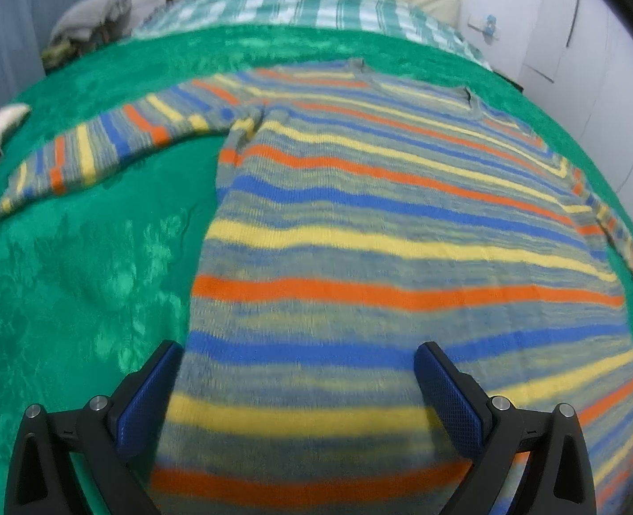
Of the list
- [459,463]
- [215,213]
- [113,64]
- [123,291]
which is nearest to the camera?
[459,463]

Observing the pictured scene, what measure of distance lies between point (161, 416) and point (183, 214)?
9.8 centimetres

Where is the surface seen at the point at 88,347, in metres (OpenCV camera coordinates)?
(-0.095, 0.038, 0.081)

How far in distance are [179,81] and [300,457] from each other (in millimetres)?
350

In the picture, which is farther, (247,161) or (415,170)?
(415,170)

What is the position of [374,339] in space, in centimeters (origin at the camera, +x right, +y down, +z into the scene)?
(2.2, 3.1, 9.9)

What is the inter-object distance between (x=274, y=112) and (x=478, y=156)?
0.17 m

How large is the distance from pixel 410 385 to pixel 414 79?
1.231 ft

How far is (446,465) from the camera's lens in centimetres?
7.2

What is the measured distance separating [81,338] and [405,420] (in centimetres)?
13.6

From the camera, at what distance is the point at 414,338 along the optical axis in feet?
0.33

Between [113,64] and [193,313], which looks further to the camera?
[113,64]

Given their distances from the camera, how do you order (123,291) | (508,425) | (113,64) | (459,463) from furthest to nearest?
(113,64) → (123,291) → (459,463) → (508,425)

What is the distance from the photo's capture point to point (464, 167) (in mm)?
182

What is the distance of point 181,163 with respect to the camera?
15.1 cm

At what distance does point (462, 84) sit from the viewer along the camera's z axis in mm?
365

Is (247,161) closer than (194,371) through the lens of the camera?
No

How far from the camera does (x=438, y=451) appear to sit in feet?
0.25

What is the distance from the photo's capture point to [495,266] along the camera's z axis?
0.13 m

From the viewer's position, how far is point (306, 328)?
98 millimetres

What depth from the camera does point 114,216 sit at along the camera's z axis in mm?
122

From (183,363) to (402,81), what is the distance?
1.193 feet

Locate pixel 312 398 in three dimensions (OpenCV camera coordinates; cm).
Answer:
(-0.1, 4.7, 8.4)
